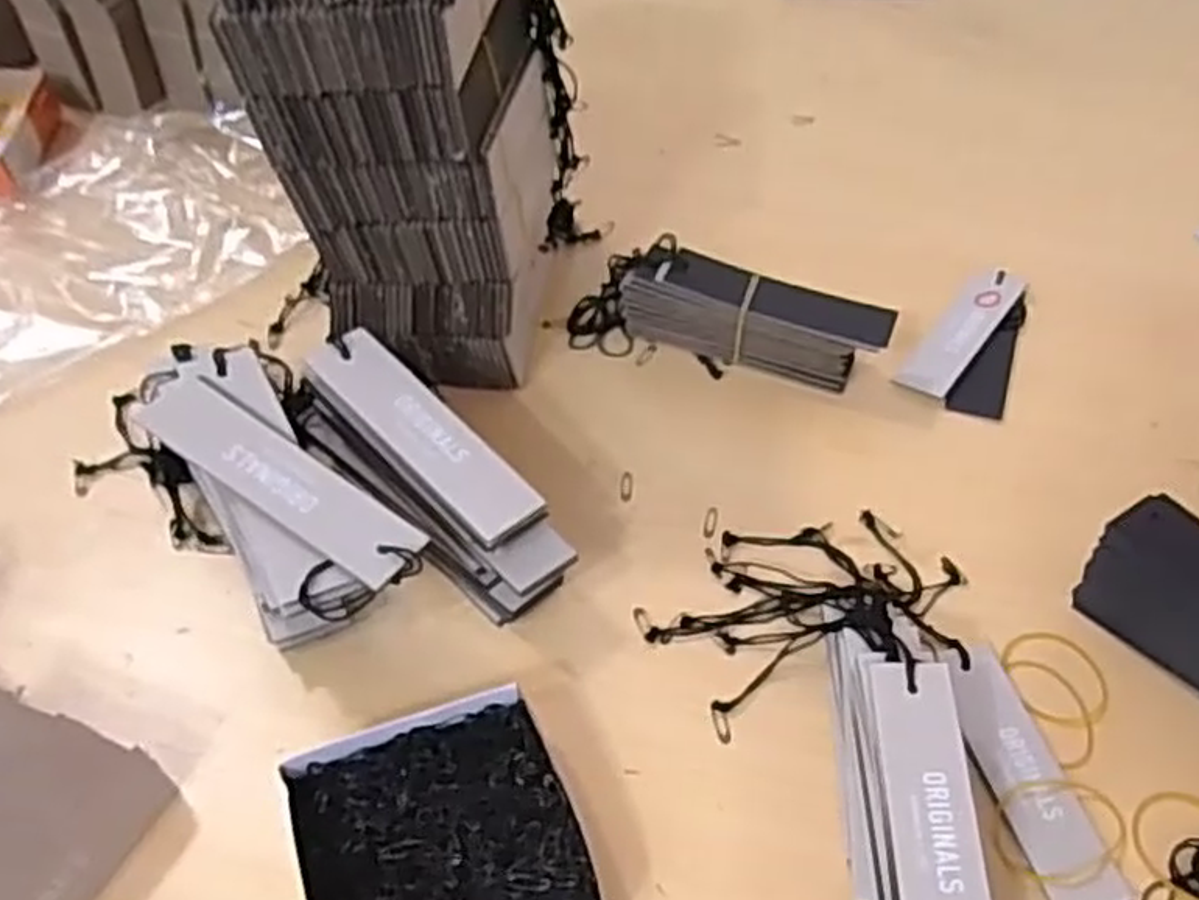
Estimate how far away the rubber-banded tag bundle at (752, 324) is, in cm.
58.3
